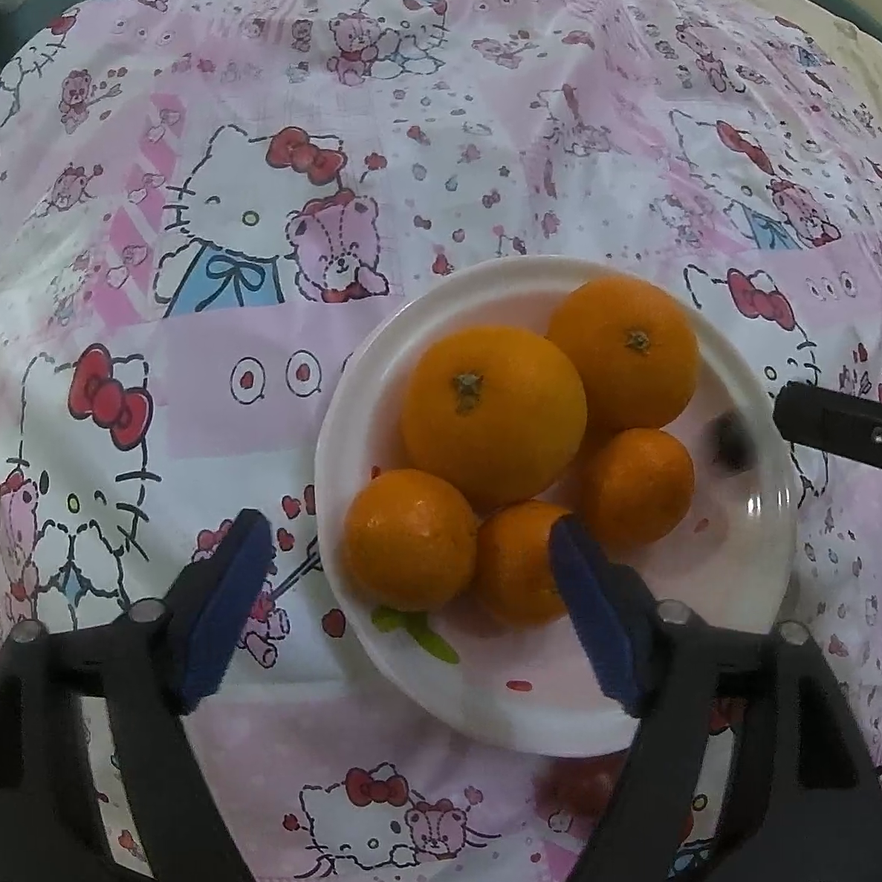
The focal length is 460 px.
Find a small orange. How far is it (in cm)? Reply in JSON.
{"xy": [407, 528], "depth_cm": 12.1}
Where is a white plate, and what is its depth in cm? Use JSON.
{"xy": [519, 689], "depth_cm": 12.9}
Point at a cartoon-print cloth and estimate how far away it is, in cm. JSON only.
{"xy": [255, 146], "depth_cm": 21.7}
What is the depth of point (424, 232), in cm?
20.2
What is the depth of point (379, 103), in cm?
23.5
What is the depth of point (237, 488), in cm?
15.5
